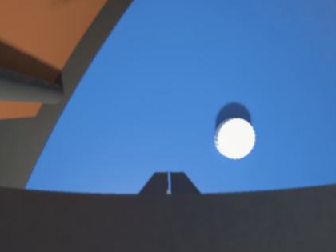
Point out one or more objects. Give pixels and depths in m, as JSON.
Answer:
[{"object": "cap", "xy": [234, 138], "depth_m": 0.291}]

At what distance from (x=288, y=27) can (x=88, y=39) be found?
38.06 inches

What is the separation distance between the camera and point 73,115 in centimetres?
28.3

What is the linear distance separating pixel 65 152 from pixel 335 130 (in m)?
0.370

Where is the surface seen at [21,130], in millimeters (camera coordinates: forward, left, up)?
(1067, 683, -15)

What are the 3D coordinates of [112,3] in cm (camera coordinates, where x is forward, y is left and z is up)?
(108.0, 25.5, 56.6)

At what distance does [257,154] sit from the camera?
311mm

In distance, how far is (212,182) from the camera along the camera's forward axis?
0.307m

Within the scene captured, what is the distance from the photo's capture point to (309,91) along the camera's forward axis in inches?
12.43

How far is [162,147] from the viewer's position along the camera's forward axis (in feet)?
0.974

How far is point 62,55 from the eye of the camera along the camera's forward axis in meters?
0.995

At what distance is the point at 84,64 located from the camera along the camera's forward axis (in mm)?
1085

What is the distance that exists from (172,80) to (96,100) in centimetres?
9.0

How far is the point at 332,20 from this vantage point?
12.40 inches

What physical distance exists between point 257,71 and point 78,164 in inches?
9.63
